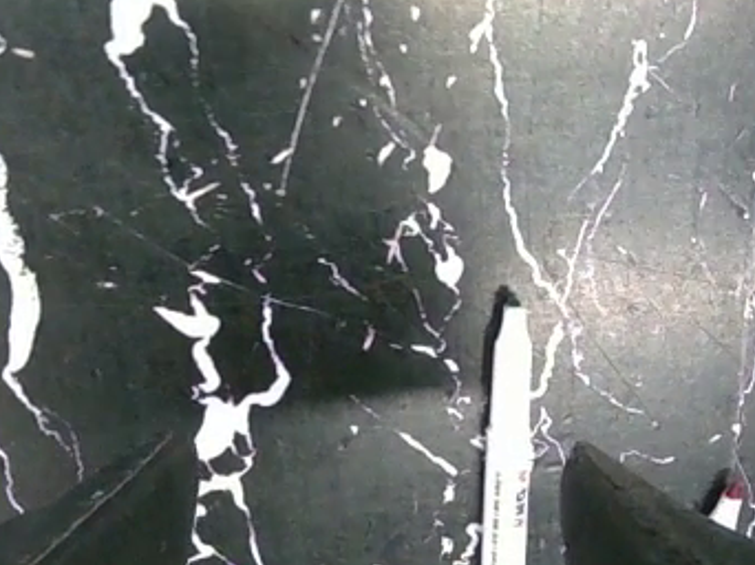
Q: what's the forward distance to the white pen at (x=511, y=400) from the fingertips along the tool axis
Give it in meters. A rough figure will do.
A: 0.03 m
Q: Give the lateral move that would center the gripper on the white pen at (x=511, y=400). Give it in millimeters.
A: Right 30 mm
